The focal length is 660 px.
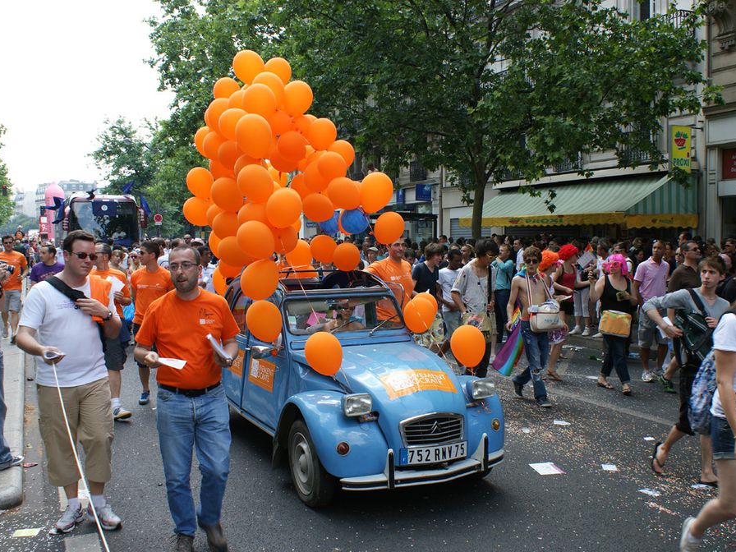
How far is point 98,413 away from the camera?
4.49m

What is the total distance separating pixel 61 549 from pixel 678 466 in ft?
15.7

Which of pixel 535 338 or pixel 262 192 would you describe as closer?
pixel 262 192

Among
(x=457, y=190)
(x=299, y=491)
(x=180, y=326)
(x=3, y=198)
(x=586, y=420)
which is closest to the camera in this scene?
(x=180, y=326)

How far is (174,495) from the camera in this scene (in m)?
4.07

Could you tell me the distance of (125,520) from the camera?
471 cm

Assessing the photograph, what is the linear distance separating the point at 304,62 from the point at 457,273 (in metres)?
8.95

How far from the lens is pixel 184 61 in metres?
26.3

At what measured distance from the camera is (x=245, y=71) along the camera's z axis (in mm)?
6289

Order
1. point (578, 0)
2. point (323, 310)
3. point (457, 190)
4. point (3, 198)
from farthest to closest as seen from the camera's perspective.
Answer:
point (3, 198) → point (457, 190) → point (578, 0) → point (323, 310)

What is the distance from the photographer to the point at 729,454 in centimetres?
344

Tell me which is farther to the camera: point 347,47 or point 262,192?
point 347,47

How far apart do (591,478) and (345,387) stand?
7.18ft

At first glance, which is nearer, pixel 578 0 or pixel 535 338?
pixel 535 338

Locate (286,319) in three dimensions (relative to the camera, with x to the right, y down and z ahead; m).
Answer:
(-0.70, 0.38, 5.73)

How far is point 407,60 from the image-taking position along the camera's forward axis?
15061 mm

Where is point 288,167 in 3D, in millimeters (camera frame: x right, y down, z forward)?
(-710, -969, 5957)

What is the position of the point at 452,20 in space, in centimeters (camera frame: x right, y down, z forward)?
(197, -597, 1545)

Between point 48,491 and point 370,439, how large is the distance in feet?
9.11

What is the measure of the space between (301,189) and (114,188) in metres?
45.5

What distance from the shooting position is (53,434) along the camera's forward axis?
440 centimetres

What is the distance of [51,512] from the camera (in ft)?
16.1

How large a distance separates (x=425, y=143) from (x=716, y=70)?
8.11 meters
